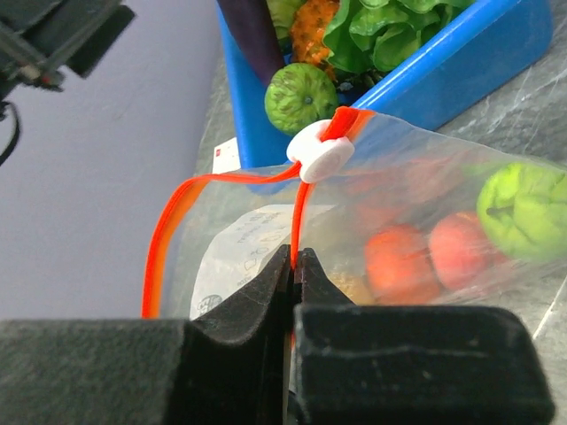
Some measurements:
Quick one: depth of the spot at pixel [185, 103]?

That's 77.0 cm.

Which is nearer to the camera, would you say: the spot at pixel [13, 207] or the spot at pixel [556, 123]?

Should be the spot at pixel [556, 123].

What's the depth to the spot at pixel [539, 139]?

Estimated at 29.8 cm.

